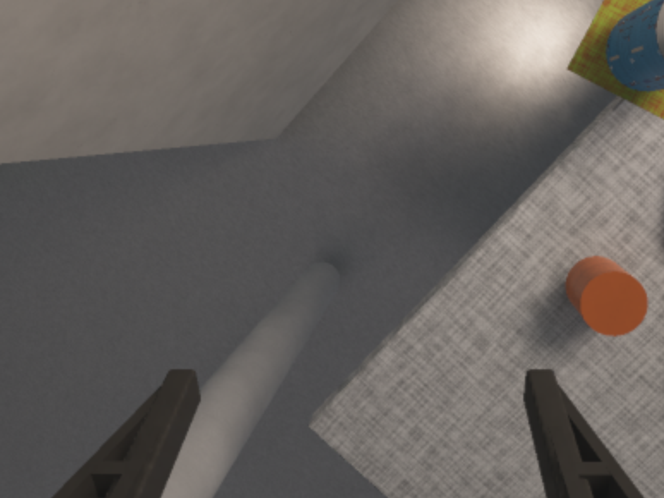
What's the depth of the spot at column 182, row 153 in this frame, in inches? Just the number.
59.7
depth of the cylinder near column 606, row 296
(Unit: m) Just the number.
0.448
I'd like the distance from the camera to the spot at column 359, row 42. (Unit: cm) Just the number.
137.6
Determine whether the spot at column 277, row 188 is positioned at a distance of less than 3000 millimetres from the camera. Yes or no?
Yes
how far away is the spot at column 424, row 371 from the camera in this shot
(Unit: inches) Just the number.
21.3
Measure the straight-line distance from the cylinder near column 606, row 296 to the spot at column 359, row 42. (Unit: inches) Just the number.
42.2
